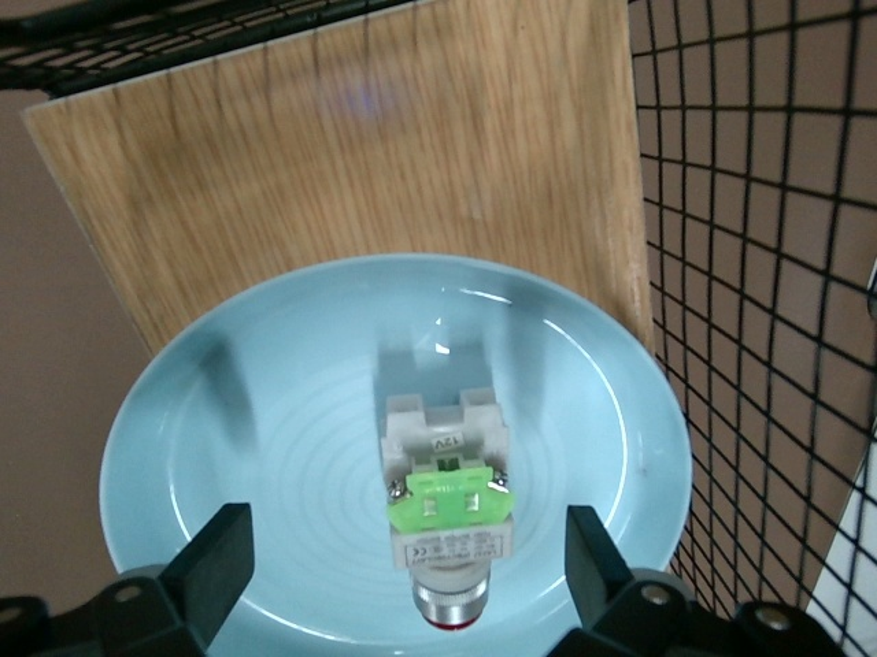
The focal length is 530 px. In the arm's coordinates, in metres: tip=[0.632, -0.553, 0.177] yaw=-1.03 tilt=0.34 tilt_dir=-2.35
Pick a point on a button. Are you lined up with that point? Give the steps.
Button: at (446, 513)
Spot straight below the gripper: (409, 534)
Offset right in the picture ≈ 0.010 m
Offset up in the picture ≈ 0.014 m
Picture right, in the arm's axes = (cos(yaw), sin(yaw)) = (cos(-1.03), sin(-1.03)) = (0.515, -0.857)
Picture up, in the arm's axes = (-sin(yaw), cos(yaw)) = (0.857, 0.515)
Move = offset right × picture right + offset up × picture up = 0.010 × (0.515, -0.857) + 0.014 × (0.857, 0.515) = (0.017, -0.001) m
Target = tip + move = (0.632, -0.553) + (0.017, -0.001) = (0.649, -0.554) m
Length of the move = √(0.017² + (-0.001)²) = 0.017 m
Lined up (within 0.02 m)? 0.017 < 0.02, so yes
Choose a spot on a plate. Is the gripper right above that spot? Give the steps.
Plate: at (276, 453)
Spot straight below the gripper: (409, 534)
Offset right in the picture ≈ -0.042 m
Offset up in the picture ≈ 0.017 m
Picture right, in the arm's axes = (cos(yaw), sin(yaw)) = (cos(-1.03), sin(-1.03)) = (0.515, -0.857)
Picture up, in the arm's axes = (-sin(yaw), cos(yaw)) = (0.857, 0.515)
Move = offset right × picture right + offset up × picture up = -0.042 × (0.515, -0.857) + 0.017 × (0.857, 0.515) = (-0.007, 0.045) m
Target = tip + move = (0.632, -0.553) + (-0.007, 0.045) = (0.625, -0.508) m
Length of the move = √((-0.007)² + 0.045²) = 0.046 m
Lined up (within 0.02 m)? 0.046 ≥ 0.02, so no
